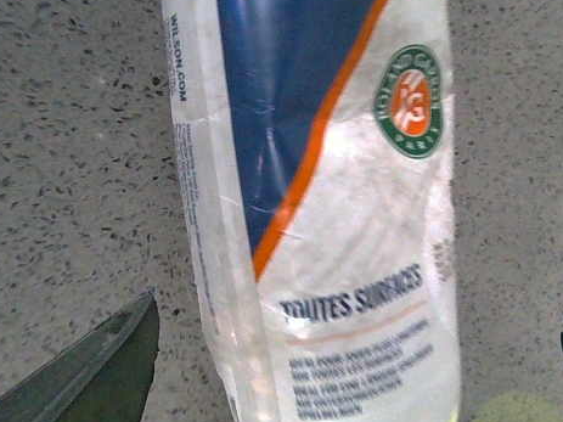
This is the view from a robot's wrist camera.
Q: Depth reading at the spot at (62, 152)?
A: 15.4 centimetres
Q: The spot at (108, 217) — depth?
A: 16.2 centimetres
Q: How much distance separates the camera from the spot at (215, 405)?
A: 18.5 centimetres
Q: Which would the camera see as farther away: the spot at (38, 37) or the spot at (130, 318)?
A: the spot at (38, 37)
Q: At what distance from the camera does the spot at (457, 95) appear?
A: 20.0 centimetres
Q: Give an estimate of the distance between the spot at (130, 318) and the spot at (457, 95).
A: 16.5 centimetres
